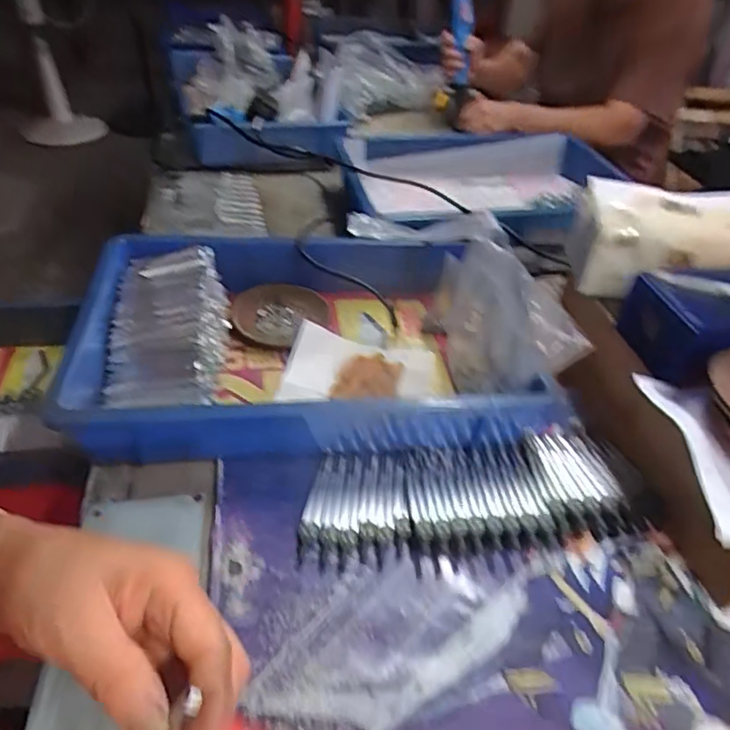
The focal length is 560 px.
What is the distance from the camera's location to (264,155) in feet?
2.74

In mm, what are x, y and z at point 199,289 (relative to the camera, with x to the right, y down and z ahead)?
(-166, -76, 565)

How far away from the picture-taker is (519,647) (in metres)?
0.41

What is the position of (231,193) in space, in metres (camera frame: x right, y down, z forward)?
(-0.207, -0.265, 0.875)

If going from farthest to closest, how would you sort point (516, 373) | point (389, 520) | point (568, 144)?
point (568, 144), point (516, 373), point (389, 520)

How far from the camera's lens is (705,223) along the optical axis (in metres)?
0.52

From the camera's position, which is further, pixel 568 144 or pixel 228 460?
pixel 568 144

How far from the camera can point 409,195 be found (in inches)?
30.92

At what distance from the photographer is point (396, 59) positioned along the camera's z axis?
122.6 cm

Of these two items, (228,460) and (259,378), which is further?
(259,378)

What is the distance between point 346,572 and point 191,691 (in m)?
0.23

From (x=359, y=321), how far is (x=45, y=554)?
448 millimetres

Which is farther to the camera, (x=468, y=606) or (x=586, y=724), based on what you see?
(x=468, y=606)

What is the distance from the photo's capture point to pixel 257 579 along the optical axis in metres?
0.43

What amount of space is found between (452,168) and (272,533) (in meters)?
0.70

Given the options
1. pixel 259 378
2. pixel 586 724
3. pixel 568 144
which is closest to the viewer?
pixel 586 724

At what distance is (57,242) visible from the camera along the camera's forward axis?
1.85m

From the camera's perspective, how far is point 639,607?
438 mm

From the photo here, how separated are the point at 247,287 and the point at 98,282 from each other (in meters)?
0.16

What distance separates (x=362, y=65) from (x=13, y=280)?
135.5cm

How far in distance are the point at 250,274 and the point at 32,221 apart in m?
1.58

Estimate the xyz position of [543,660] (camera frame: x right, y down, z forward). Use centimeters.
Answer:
(12.8, 21.1, 40.3)

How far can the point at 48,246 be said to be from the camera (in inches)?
72.63
